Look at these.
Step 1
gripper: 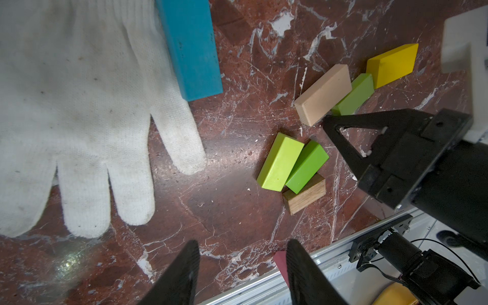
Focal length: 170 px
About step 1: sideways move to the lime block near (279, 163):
4.0 cm to the right
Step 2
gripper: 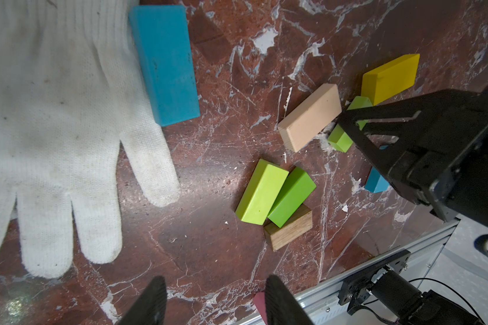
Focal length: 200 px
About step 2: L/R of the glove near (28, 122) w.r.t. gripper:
left
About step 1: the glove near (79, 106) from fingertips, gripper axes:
10.8 cm to the left, 6.3 cm up, 5.1 cm forward
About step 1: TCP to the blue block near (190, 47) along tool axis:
6.7 cm
